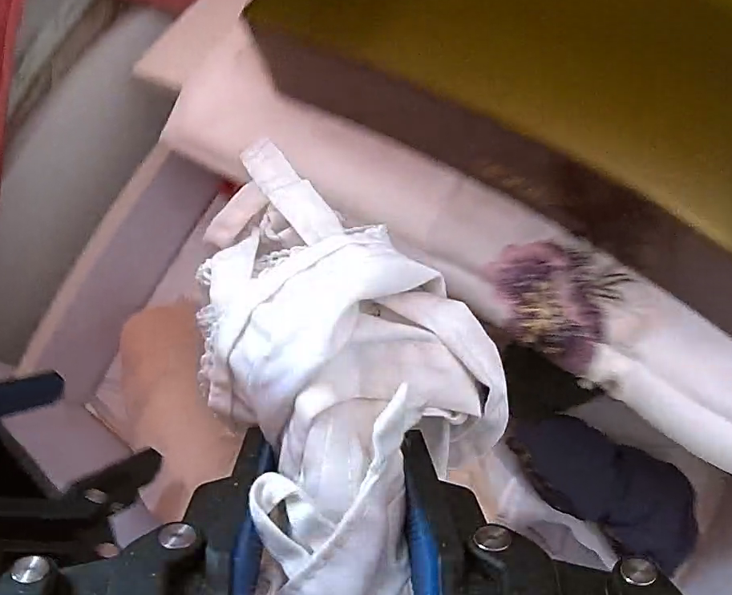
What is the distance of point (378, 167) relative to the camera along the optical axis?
23.0cm

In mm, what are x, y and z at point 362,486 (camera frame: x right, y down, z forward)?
(0, 38, 93)

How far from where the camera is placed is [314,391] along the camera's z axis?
0.109m

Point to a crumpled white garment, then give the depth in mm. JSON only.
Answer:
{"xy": [352, 362], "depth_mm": 114}

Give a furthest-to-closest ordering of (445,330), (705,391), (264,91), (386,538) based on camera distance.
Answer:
(264,91) → (705,391) → (445,330) → (386,538)

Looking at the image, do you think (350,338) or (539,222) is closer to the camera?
(350,338)

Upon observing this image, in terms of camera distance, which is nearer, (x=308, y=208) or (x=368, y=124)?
(x=308, y=208)

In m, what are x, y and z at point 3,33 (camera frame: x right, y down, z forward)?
(-0.228, -0.173, 0.216)

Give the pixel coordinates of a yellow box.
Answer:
(616, 18)

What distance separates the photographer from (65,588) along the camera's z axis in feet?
0.194

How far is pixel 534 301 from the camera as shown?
0.653 ft

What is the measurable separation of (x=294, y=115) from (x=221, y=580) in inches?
9.02

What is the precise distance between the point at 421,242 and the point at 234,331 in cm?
11.7

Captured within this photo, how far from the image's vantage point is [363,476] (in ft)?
0.327

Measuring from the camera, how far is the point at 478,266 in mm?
208

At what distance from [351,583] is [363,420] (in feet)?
0.121

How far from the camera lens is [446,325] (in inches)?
4.89

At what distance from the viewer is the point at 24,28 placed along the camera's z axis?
0.231 metres
